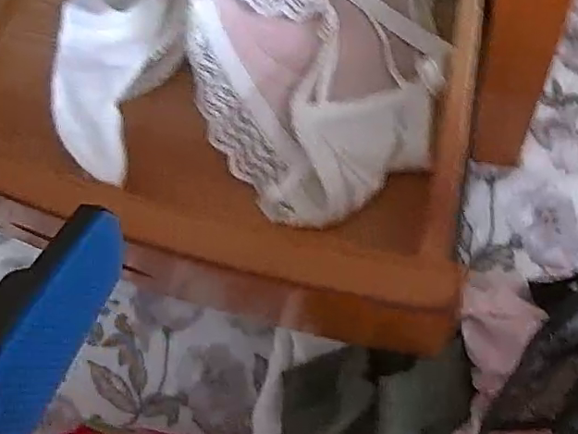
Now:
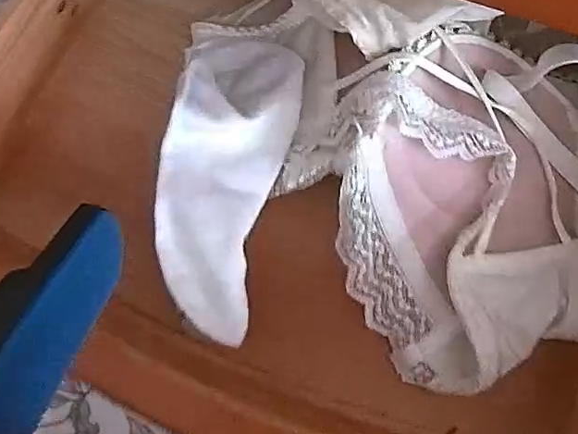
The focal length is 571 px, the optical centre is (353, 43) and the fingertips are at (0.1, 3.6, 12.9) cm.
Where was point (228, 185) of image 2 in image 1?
[107, 62]
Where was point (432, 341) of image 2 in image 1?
[289, 181]
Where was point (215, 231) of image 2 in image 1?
[95, 92]
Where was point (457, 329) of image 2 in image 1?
[306, 166]
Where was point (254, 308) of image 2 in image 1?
[133, 159]
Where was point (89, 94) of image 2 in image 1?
[24, 47]
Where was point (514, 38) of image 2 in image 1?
out of view
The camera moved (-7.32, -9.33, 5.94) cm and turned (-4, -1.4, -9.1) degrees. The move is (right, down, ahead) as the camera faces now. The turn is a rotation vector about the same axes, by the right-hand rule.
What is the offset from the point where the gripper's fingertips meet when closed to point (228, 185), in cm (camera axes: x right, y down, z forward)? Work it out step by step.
Match in image 1: (107, 62)
Lens distortion: large, but it mostly cancels out here
With the camera's turn undone = (107, 62) rotated by (4, 1.4, 9.1) degrees = (126, -15)
Parallax in y = -15 - 185 = -200 px
Pixels from centre = -15 - 43 = -58 px
Depth = (focal length * move down - pixels from centre * move ahead) / parallax = (571 * (-9.33) - (-58) * 5.94) / (-200) = (-5327.43 - (-344.52)) / (-200) = -4982.91 / (-200) = 24.9 cm
Right of the camera ≈ -5.7 cm
Down from the camera ≈ 6.5 cm
Offset = (right, down, depth) - fingertips = (-5.7, 6.5, 24.9) - (0.1, 3.6, 12.9) = (-5.8, 2.9, 12.0) cm
Would closing now pinch that exact spot? no
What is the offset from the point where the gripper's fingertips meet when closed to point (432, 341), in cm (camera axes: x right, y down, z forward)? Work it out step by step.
Match in image 1: (289, 181)
Lens distortion: too large to triangulate
Depth ≈ 23.9 cm
Right of the camera ≈ 3.7 cm
Down from the camera ≈ 14.0 cm
Offset = (right, down, depth) - fingertips = (3.7, 14.0, 23.9) - (0.1, 3.6, 12.9) = (3.6, 10.4, 11.0) cm
Would closing now pinch that exact spot? no
